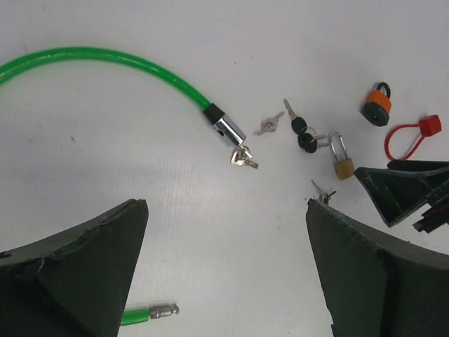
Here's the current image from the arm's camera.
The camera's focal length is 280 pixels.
<question>What gripper opening do I need for the orange padlock located at (377, 105)?
(A) 2.8 cm (B) 4.0 cm</question>
<answer>(B)</answer>
<question>What's the distance from my viewpoint to the brass padlock located at (344, 168)?
(A) 21.6 cm (B) 41.2 cm</question>
<answer>(B)</answer>
